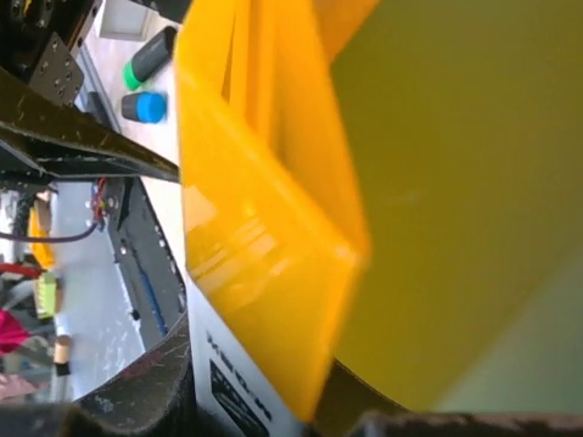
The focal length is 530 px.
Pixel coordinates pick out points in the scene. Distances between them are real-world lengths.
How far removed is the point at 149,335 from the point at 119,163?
0.895ft

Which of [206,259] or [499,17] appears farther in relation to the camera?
[499,17]

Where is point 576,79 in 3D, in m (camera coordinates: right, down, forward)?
(0.081, -0.040, 0.157)

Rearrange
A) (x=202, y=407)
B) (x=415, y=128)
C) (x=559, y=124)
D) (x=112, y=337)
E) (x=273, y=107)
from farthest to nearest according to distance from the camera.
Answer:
(x=112, y=337) → (x=415, y=128) → (x=559, y=124) → (x=202, y=407) → (x=273, y=107)

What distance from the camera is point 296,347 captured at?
6.1 centimetres

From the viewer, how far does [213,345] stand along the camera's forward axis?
0.074 metres

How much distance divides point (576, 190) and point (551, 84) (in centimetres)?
3.3

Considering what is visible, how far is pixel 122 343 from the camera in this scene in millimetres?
583

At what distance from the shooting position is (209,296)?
0.070 meters

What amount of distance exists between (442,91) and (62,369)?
2.924 feet

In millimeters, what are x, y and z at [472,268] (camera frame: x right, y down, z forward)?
(63, 18, 188)

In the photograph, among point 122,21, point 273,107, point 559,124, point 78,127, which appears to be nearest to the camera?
point 273,107

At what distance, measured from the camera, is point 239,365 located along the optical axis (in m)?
0.071

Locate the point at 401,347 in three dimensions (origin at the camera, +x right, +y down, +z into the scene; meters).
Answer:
(0.045, 0.053, 0.219)

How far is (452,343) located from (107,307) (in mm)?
534

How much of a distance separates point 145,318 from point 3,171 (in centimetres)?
21.0

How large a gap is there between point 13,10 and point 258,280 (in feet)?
0.779

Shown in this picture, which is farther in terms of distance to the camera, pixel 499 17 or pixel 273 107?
pixel 499 17

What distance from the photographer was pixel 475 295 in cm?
18.8

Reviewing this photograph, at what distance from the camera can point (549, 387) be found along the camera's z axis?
16.6 centimetres

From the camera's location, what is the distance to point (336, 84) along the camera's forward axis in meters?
0.249

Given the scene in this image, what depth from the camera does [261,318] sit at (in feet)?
0.209
